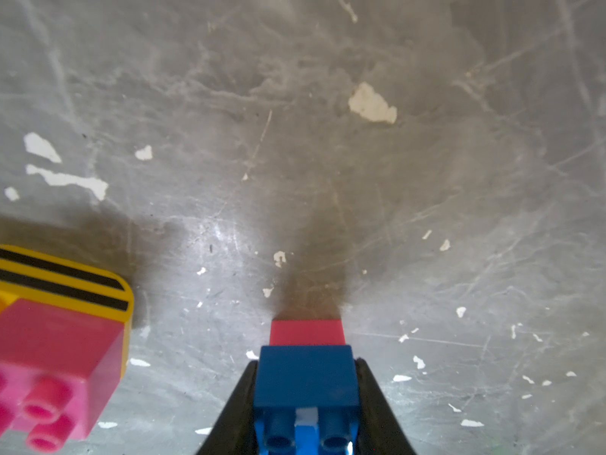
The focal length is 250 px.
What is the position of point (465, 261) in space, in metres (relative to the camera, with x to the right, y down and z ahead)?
(0.057, 0.011, 0.091)

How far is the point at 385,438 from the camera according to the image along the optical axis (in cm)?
6.2

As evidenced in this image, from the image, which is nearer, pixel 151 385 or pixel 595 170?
pixel 595 170

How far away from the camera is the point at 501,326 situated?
0.356 ft

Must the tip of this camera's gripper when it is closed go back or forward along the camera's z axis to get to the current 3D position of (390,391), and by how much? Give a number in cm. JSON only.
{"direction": "forward", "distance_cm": 3.1}

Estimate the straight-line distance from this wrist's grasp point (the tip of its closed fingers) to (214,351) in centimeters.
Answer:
3.8

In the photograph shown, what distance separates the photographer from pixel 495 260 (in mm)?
91

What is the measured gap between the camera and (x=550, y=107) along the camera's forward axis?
68mm

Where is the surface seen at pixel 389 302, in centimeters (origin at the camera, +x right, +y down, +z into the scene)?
(3.3, 2.6, 9.7)

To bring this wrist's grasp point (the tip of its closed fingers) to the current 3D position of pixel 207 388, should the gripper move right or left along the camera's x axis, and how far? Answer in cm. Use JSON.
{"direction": "left", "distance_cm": 4.4}

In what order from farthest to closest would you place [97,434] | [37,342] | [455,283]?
[97,434]
[455,283]
[37,342]

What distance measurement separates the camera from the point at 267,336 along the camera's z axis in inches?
4.02

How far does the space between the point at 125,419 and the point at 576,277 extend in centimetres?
20.6

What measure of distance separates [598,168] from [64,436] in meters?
0.171

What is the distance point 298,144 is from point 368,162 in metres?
0.020

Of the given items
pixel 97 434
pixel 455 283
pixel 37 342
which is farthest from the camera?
pixel 97 434

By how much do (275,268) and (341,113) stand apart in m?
0.049

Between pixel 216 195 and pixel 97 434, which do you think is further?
pixel 97 434

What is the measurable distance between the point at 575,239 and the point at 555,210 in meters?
0.017

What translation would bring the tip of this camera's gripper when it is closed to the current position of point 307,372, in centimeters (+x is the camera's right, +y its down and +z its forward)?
(0.1, -1.0, -1.7)

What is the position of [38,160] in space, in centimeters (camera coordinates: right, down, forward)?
(-6.9, -1.6, 6.7)

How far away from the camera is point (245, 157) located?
7.0cm

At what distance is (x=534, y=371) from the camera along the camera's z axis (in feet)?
0.414

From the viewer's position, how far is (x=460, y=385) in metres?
0.128

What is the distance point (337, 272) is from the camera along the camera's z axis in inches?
3.50

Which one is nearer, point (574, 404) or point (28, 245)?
point (28, 245)

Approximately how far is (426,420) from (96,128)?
19.0 centimetres
